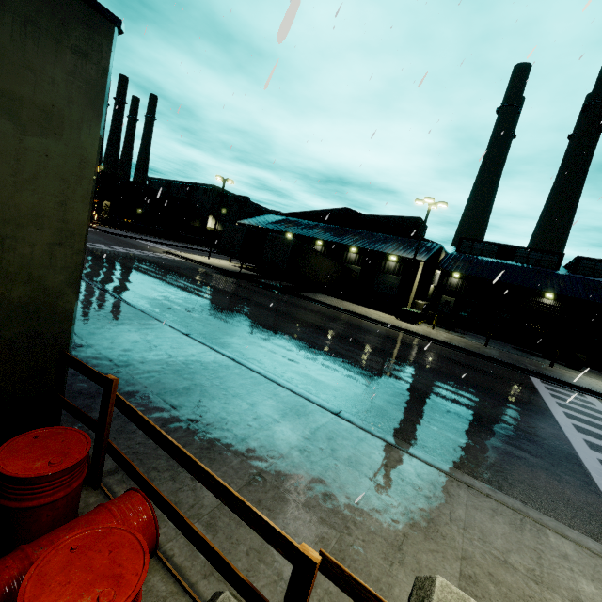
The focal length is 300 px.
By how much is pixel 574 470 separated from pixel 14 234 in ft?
36.6

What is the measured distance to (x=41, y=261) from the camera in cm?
322

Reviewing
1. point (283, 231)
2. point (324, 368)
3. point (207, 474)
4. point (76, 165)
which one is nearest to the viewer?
point (207, 474)

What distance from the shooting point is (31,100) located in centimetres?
282

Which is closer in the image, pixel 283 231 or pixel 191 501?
pixel 191 501

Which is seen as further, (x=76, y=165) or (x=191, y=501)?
(x=191, y=501)

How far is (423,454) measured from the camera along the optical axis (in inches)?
221

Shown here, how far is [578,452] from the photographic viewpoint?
26.8 ft

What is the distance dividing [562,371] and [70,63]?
26.5 metres

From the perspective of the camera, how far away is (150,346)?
740 centimetres

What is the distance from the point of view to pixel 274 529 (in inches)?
82.9

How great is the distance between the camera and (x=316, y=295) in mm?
27281

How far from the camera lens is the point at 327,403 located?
667cm

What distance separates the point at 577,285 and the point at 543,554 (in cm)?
3459

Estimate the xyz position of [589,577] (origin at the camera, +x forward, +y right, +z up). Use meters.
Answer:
(3.81, 3.65, -3.49)

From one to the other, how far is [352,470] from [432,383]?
7519mm

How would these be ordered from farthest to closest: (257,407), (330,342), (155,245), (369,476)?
(155,245)
(330,342)
(257,407)
(369,476)

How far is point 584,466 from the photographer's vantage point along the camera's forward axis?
7.47 m

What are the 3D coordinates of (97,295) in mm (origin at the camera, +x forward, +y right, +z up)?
(10469, -7083, 180)

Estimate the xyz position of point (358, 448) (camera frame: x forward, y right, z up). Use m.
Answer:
(5.34, 1.03, -2.61)

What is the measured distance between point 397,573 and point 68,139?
226 inches

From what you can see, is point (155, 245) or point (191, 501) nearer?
point (191, 501)

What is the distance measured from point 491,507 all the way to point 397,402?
3873 millimetres
